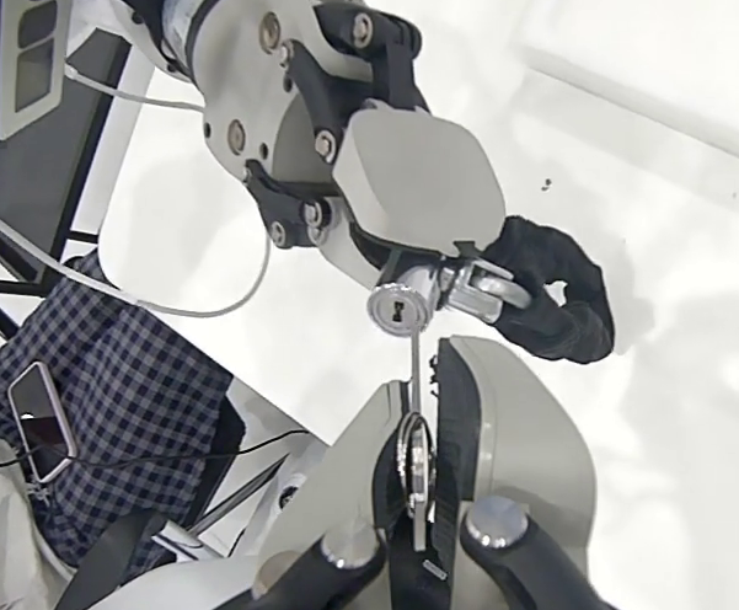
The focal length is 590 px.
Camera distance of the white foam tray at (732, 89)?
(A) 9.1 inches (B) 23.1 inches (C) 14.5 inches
C
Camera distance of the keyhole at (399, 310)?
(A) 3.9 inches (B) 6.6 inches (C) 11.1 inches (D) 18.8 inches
B
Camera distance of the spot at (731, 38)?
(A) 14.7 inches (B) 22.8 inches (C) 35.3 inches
A
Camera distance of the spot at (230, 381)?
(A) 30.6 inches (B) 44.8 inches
A
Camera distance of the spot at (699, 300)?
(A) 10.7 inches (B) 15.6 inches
B
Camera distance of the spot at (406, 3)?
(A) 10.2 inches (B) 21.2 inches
B
